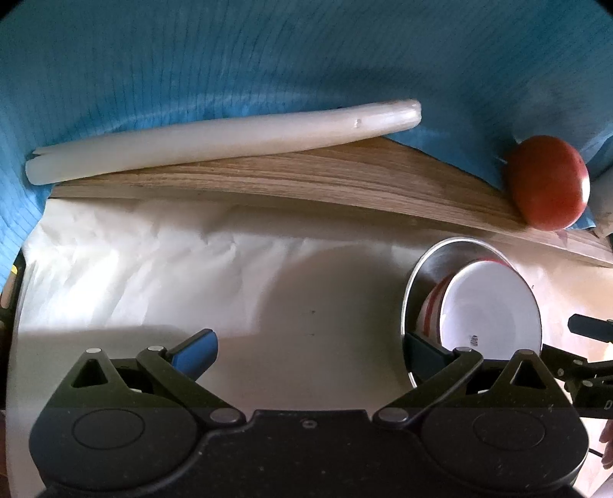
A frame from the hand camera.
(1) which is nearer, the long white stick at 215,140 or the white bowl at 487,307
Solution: the long white stick
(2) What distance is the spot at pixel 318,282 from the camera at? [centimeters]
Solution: 18.7 cm
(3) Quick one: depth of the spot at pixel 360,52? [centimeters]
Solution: 12.8 cm
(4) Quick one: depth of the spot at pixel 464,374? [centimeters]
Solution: 7.5 cm
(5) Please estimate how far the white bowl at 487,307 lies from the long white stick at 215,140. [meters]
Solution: 0.179 m
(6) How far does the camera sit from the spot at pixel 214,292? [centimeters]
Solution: 17.2 cm
